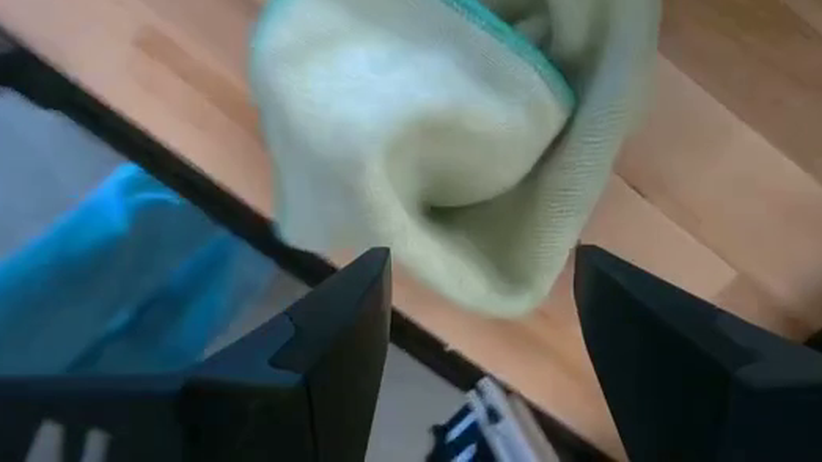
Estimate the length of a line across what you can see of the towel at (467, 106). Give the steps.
Physical span ≈ 13.3 cm
Edges: (258, 106), (635, 106)
Span in pixels = 635 − 258 = 377 px
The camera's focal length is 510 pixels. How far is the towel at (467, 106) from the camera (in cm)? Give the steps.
Distance = focal length × physical span / span in pixels = 510 × 13.3 / 377 = 18.0 cm
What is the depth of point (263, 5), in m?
0.23
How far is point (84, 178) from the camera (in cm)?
27.7
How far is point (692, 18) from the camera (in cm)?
21.0
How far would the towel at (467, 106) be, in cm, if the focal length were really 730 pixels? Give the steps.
Distance = focal length × physical span / span in pixels = 730 × 13.3 / 377 = 25.8 cm
